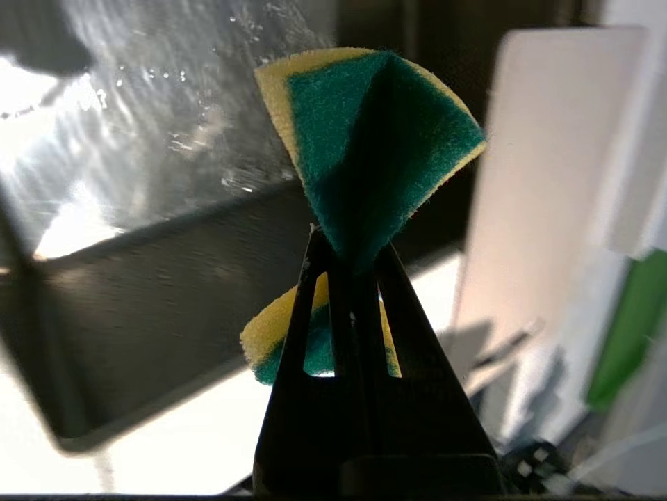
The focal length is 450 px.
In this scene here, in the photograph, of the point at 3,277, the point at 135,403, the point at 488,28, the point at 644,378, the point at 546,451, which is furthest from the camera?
the point at 644,378

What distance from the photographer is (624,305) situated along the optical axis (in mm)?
758

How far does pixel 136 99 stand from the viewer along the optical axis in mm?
371

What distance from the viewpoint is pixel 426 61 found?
0.512m

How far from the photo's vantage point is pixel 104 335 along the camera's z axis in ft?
1.022

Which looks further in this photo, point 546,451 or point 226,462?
point 546,451

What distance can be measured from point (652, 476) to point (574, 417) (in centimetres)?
43.3

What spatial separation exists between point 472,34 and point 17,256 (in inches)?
18.64

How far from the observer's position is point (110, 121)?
36.3 cm

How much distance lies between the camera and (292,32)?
43.6cm

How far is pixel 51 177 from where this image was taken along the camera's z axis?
1.150ft

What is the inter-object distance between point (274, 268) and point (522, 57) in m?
0.246

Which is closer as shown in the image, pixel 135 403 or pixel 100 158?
pixel 135 403

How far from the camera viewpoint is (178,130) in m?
0.401

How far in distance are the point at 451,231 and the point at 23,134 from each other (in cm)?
35.6

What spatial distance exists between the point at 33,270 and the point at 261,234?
0.194 metres

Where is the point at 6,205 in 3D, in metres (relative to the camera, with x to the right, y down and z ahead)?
(-0.254, -0.035, 0.338)

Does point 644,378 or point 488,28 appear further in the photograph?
point 644,378

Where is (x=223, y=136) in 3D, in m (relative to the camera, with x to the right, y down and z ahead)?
(-0.106, -0.110, 0.430)

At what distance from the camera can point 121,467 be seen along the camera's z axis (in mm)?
255

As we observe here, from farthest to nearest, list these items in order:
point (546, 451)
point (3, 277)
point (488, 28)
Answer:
point (546, 451) → point (488, 28) → point (3, 277)

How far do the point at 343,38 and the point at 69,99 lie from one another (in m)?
0.274

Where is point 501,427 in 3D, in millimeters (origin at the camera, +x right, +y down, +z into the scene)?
(243, 255, 663)
